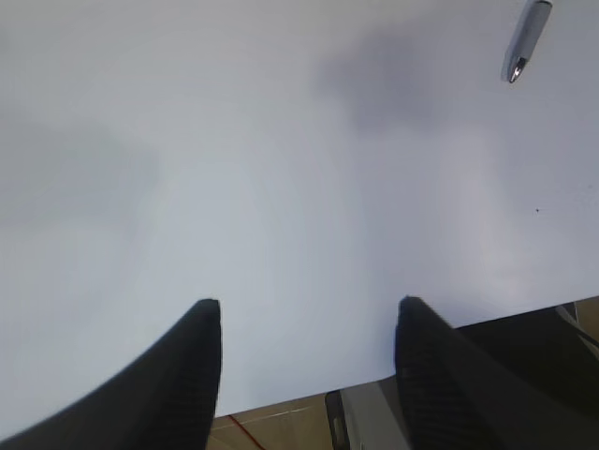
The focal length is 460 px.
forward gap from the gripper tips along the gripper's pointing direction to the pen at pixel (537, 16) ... 23.6cm
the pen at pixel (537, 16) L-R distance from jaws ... 15.5cm to the right
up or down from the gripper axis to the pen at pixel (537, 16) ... up
